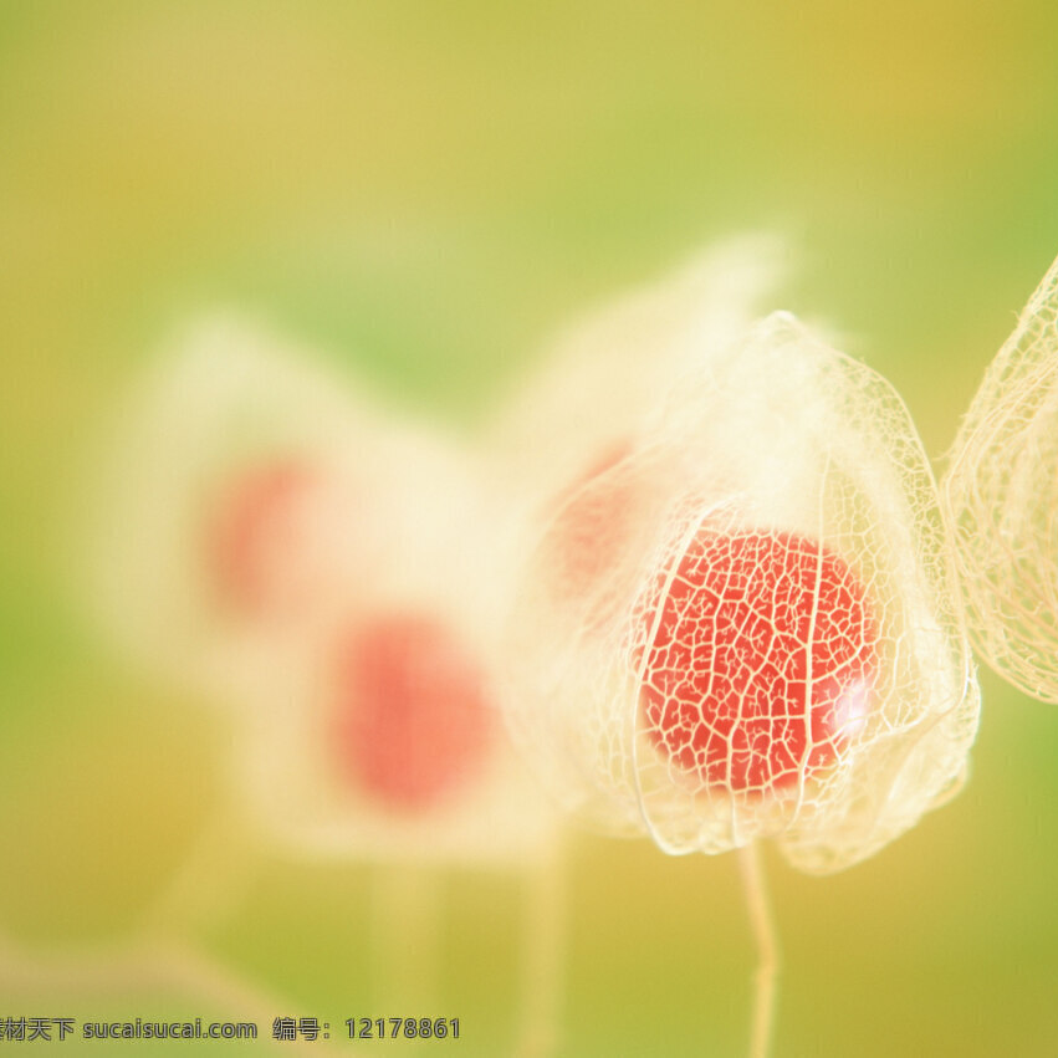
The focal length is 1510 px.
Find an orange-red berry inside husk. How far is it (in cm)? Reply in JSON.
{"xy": [759, 662], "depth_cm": 8.6}
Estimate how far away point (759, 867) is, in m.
0.105
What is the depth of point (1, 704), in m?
0.102
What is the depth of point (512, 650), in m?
0.100
